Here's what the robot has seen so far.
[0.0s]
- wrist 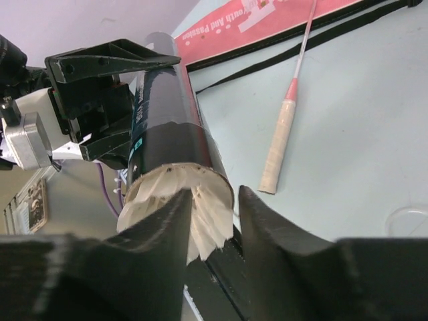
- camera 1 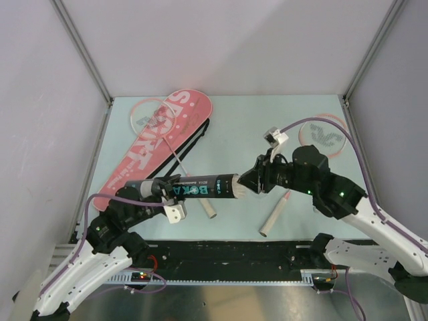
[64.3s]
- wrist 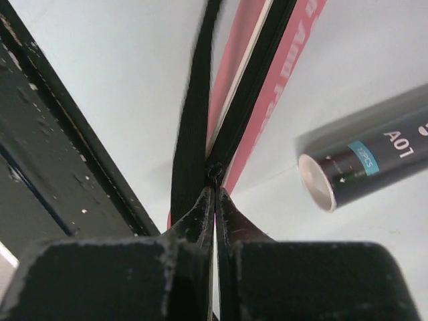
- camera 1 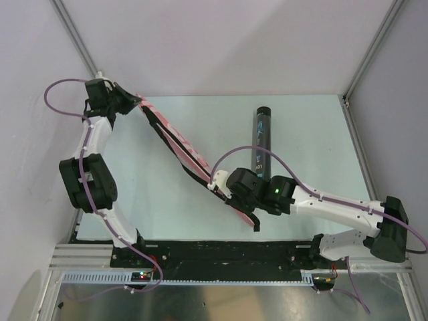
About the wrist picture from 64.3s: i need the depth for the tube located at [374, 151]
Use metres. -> 0.255 m
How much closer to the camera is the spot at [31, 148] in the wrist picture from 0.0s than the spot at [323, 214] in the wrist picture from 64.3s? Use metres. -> 0.116 m
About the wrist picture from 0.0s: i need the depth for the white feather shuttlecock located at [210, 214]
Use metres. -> 0.161 m
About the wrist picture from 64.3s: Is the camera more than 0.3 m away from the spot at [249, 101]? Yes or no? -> no
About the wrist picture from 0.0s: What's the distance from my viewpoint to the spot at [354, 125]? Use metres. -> 0.402 m
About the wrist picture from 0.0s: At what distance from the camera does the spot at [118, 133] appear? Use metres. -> 0.297 m
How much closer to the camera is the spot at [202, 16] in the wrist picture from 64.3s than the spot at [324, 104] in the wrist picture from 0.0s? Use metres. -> 0.191 m
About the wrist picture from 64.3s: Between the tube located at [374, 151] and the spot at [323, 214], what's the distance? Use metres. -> 0.112 m
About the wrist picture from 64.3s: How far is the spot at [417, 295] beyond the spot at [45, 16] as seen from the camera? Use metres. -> 0.190 m
